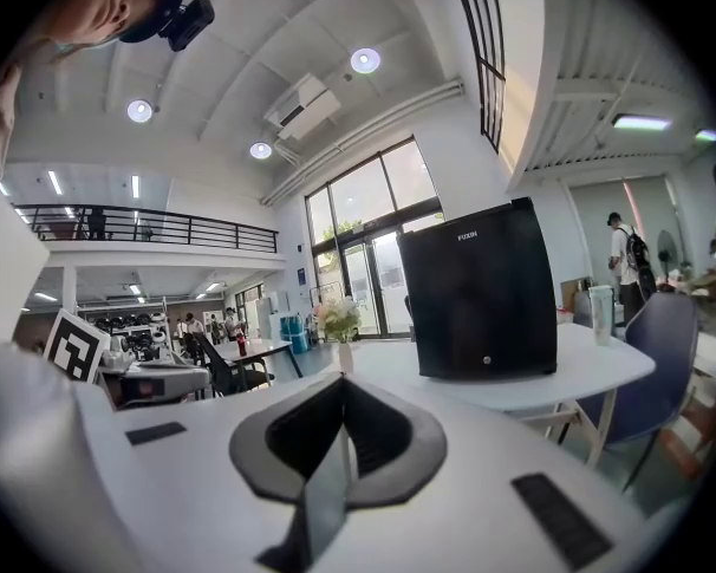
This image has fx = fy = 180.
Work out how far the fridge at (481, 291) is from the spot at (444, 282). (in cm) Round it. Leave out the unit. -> 10
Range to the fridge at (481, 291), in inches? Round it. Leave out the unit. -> 17
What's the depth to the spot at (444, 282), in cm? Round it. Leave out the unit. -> 49
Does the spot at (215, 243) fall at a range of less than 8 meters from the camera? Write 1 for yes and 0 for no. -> 1
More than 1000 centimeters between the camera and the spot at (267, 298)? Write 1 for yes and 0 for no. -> 0
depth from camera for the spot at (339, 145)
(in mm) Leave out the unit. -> 3680
